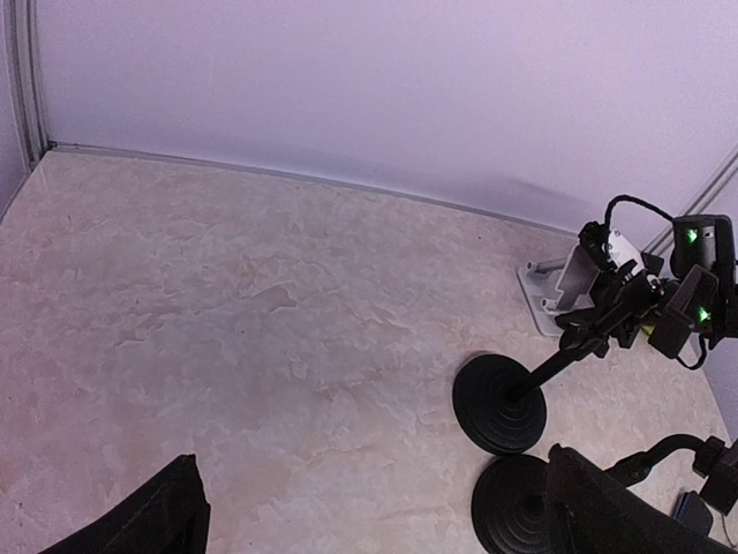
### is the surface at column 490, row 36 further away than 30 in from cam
no

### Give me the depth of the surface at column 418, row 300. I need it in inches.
17.9

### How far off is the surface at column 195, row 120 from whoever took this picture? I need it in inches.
18.2

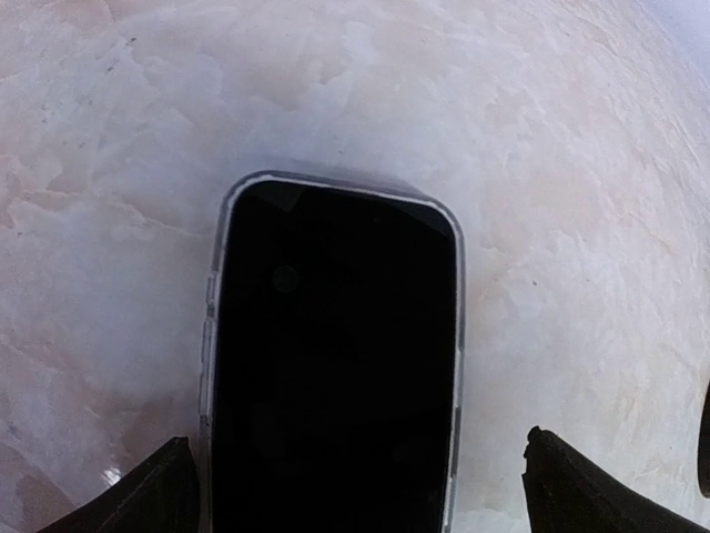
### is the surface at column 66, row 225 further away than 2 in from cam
yes

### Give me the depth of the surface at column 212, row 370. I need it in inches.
4.1

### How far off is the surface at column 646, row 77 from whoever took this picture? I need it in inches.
9.3

